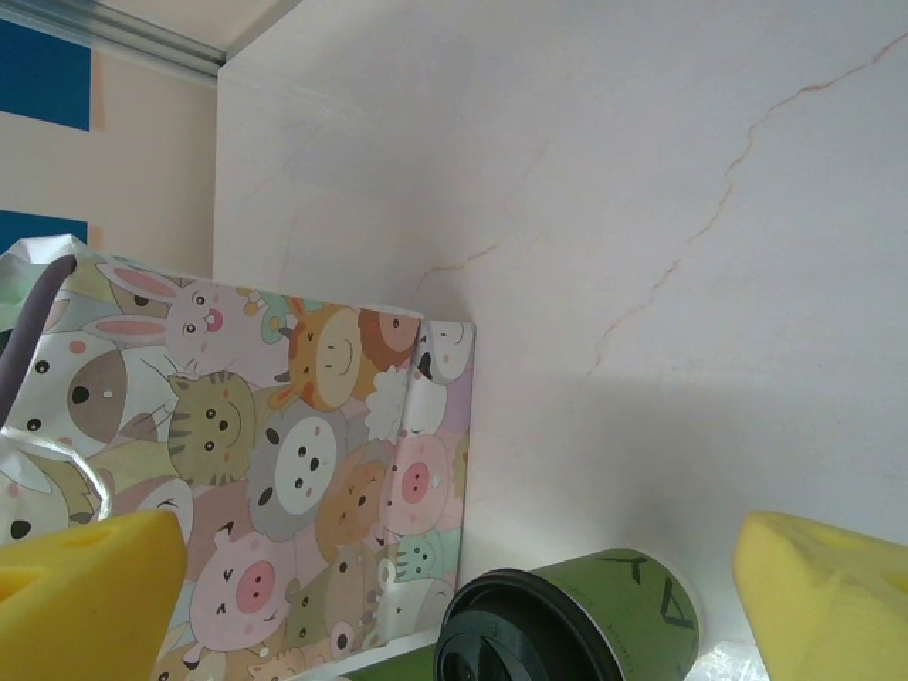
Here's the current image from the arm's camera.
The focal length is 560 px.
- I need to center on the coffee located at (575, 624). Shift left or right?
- Right for the coffee located at (575, 624).
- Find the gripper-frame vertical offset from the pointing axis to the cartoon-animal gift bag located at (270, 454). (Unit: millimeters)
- The gripper should go 96 mm down.
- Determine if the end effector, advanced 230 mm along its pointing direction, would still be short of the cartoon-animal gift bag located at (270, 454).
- no
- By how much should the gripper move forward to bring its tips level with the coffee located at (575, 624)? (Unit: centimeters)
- That'd be 6.4 cm.
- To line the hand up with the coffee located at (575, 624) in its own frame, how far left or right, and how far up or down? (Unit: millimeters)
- It's 43 mm right and 110 mm down.
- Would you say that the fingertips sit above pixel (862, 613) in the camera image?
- Yes.
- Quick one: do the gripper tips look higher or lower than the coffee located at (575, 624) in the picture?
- The gripper tips are higher in the picture.
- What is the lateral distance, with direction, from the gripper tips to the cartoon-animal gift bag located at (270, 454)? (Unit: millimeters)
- About 89 mm left, I think.
